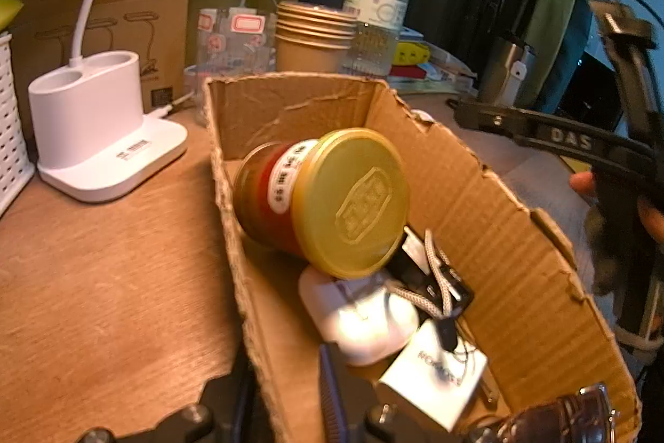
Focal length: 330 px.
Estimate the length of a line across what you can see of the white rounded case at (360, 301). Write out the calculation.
Physical span ≈ 3.7 cm
Opposite edges: (322, 338), (386, 278)
Span in pixels = sqrt((386 - 322)^2 + (338 - 278)^2) = 88 px
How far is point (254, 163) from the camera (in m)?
0.135
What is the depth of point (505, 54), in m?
0.370
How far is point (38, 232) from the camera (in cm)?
15.7
